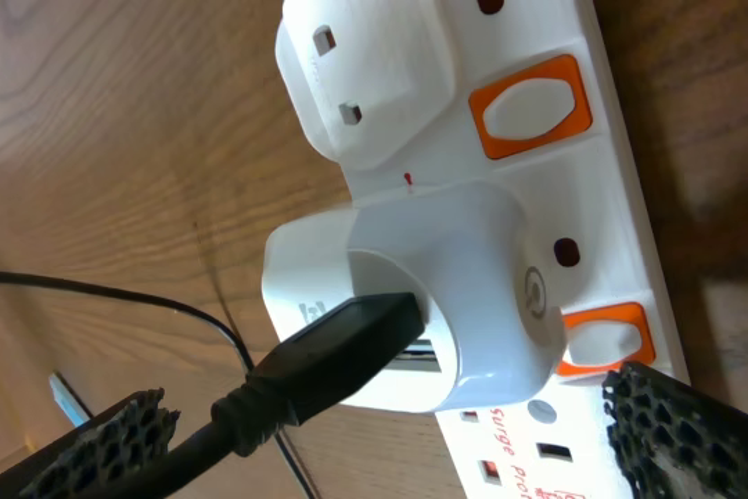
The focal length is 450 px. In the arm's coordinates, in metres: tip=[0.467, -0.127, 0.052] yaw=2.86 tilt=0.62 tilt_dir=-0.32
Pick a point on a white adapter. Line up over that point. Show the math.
White adapter: pixel (452, 92)
Where the gripper would land: (377, 404)
Gap right in the image ≈ -0.001 m
Gap up in the image ≈ 0.062 m
Image right, in the arm's axes = (cos(yaw), sin(yaw)) = (cos(2.86), sin(2.86)) = (-0.961, 0.278)
Image up, in the arm's axes = (-sin(yaw), cos(yaw)) = (-0.278, -0.961)
Move = gap right × image right + gap up × image up = -0.001 × (-0.961, 0.278) + 0.062 × (-0.278, -0.961) = (-0.016, -0.060) m
Target = tip + move = (0.467, -0.127) + (-0.016, -0.060) = (0.451, -0.187) m
Length of the move = √((-0.016)² + (-0.060)²) = 0.062 m
Lined up before the move (within 0.02 m)? 0.062 ≥ 0.02, so no
